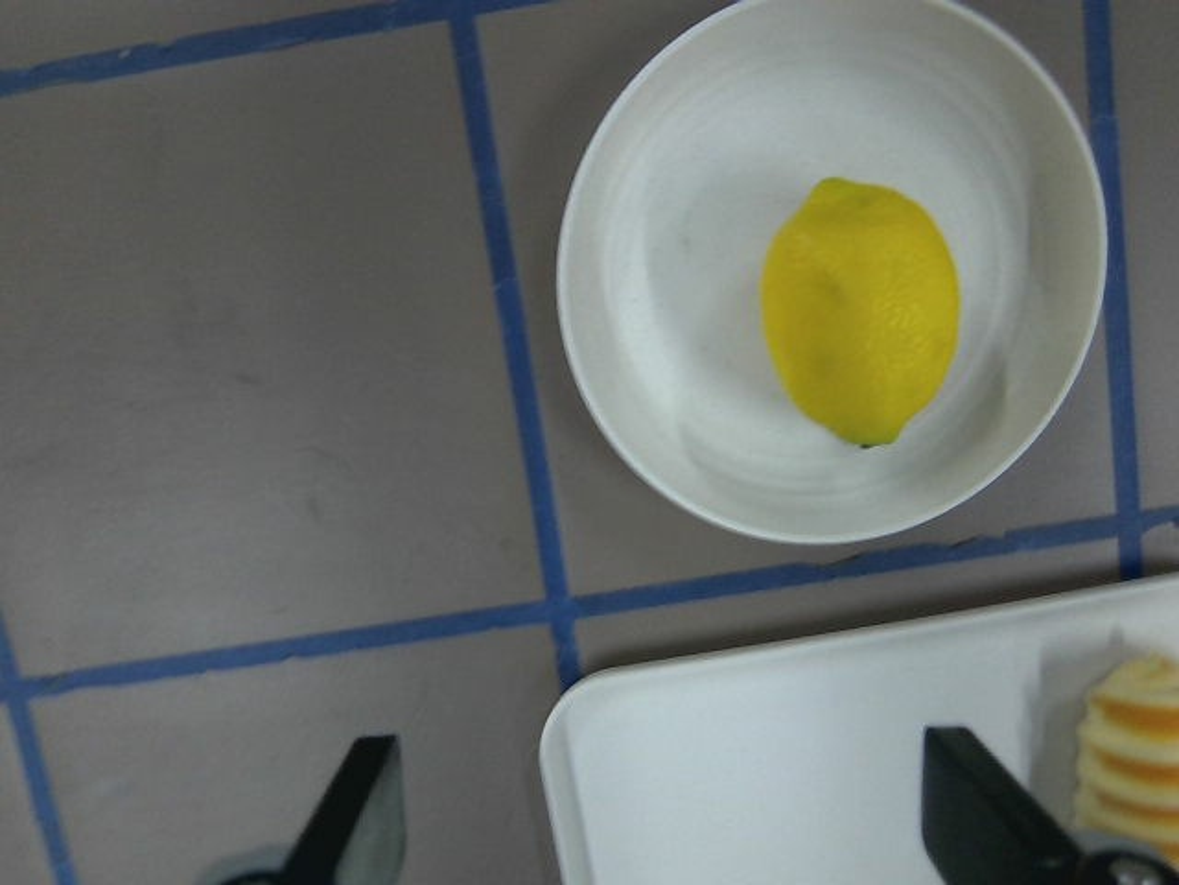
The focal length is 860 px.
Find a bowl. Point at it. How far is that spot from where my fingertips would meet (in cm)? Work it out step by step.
Where the fingertips would meet: at (657, 753), depth: about 16.0 cm
Bowl: at (910, 96), depth: about 31.6 cm
Ahead = object depth - fingertip depth = 31.6 - 16.0 = 15.6 cm
Right of the fingertips: about 10.6 cm
Down from the fingertips: about -18.7 cm
Total distance = sqrt(ahead^2 + right^2 + down^2) = sqrt(15.6^2 + 10.6^2 + (-18.7)^2) = 26.6 cm
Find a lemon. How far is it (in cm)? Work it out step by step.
Location: (857, 277)
Opposite edges: (860, 183), (860, 443)
Span in pixels = 443 - 183 = 260 px
Actual span: about 8.7 cm
Distance from the camera = focal length * actual span / span in pixels = 860 * 8.7 / 260 = 28.8 cm
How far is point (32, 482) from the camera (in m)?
0.350
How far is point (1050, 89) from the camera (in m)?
0.296
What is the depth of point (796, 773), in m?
0.370
